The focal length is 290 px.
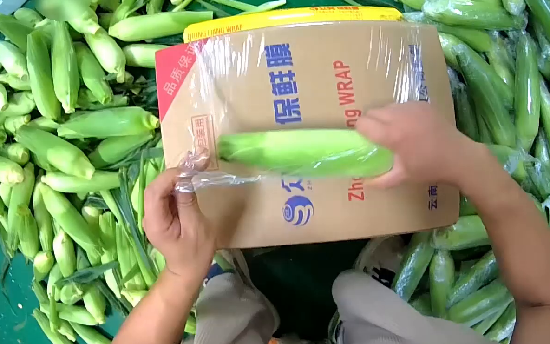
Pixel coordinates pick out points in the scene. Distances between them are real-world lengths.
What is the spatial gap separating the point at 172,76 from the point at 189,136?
0.090m

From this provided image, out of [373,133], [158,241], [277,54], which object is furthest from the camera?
[277,54]

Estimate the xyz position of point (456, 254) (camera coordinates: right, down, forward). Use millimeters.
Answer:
(362, 148, 462)

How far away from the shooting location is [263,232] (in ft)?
1.251

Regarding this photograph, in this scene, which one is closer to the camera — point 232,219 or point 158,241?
point 158,241

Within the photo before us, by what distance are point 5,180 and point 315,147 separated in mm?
636

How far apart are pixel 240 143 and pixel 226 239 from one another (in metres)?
0.148

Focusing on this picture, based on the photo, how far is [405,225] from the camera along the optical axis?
0.373 m

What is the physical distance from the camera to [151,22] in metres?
0.486

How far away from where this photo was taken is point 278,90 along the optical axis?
36.8 cm

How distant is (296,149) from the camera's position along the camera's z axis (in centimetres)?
30.6

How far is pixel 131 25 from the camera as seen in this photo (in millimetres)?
476

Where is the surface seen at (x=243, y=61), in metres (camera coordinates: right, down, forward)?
(-0.039, -0.149, 0.363)

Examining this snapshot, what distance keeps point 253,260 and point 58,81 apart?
1.840 feet

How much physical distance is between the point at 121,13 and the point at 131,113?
248 millimetres

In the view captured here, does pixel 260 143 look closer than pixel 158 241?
No

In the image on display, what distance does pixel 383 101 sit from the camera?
1.192ft

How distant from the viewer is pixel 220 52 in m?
0.362

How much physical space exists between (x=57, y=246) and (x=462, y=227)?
84.7 cm

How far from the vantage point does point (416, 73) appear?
1.161 feet

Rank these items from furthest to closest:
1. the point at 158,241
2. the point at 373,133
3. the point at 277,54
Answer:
the point at 277,54 > the point at 373,133 > the point at 158,241

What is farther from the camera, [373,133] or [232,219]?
[232,219]

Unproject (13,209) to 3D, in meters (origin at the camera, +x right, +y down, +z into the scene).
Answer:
(-0.617, 0.075, 0.465)
